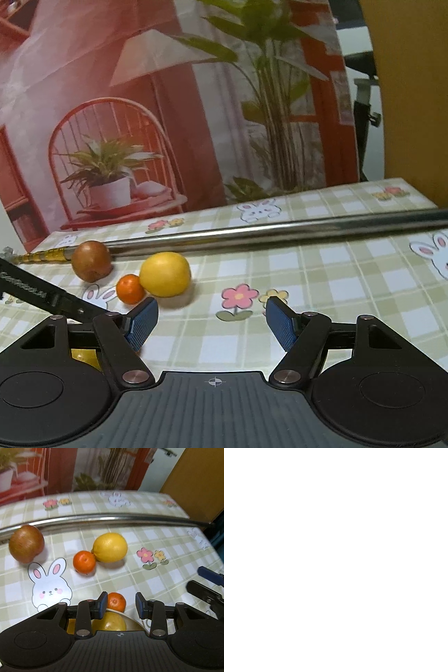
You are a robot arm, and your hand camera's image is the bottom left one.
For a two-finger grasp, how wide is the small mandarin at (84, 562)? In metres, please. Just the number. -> 0.038
